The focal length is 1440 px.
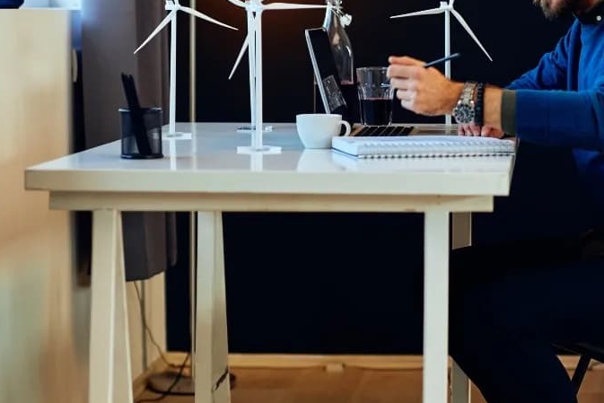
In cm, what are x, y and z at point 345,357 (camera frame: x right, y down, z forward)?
(13, 47, 437)

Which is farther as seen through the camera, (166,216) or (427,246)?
(166,216)

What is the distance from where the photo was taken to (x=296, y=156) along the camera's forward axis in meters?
2.42

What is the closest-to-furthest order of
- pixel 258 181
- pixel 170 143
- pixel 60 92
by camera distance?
pixel 258 181, pixel 170 143, pixel 60 92

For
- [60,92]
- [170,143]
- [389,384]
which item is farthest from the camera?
[389,384]

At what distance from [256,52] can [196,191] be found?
52cm

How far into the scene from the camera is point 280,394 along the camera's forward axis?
13.4ft

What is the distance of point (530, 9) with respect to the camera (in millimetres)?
4180

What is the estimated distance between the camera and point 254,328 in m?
4.42

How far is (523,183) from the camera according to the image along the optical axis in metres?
4.22

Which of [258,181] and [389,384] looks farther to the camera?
[389,384]

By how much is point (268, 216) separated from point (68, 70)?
1127 mm

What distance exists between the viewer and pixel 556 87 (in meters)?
3.07

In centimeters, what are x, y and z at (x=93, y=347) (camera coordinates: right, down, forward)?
(-33, 23, 229)

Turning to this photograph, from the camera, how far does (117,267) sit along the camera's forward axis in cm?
237

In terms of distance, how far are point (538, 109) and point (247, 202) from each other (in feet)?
1.78

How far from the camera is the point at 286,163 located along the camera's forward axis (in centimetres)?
229

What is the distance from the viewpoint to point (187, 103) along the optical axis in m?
4.34

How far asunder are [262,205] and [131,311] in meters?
1.95

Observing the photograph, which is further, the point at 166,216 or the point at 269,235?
the point at 269,235

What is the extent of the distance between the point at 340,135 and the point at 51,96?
85cm

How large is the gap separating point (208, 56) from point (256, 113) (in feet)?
5.82

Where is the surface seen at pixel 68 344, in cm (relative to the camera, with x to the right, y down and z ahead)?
(-55, 34, 343)
